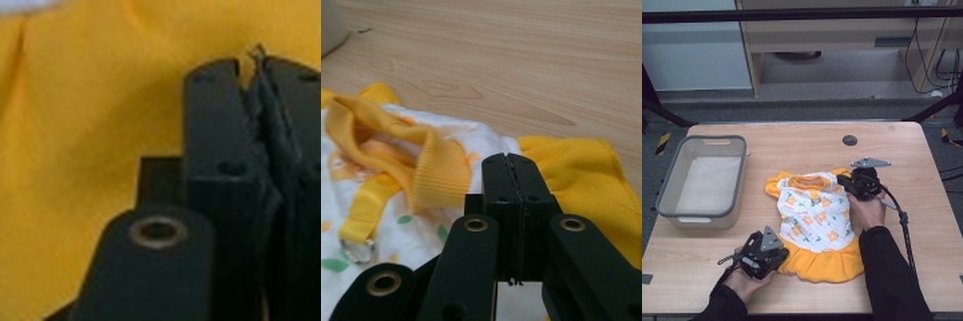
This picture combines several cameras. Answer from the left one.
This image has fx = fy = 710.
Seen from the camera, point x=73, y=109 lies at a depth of 10.1 cm.
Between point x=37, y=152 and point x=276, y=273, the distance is 3.9 cm.
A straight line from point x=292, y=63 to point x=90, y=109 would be 2.9 cm long.
